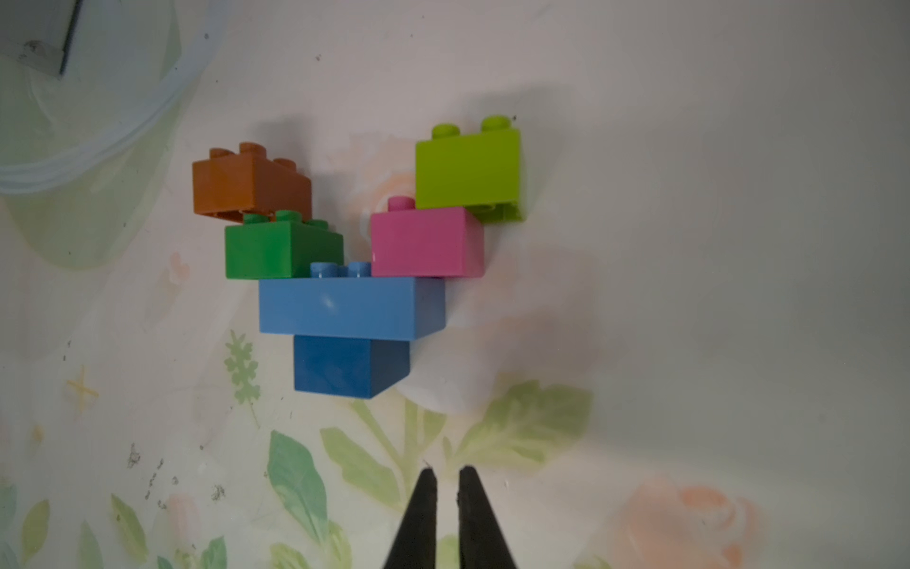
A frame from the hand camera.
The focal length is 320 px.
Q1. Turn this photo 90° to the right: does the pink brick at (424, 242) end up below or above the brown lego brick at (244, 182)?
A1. below

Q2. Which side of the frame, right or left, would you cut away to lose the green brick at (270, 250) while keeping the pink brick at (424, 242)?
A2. left

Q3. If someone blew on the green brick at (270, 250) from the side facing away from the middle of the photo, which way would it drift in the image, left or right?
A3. right

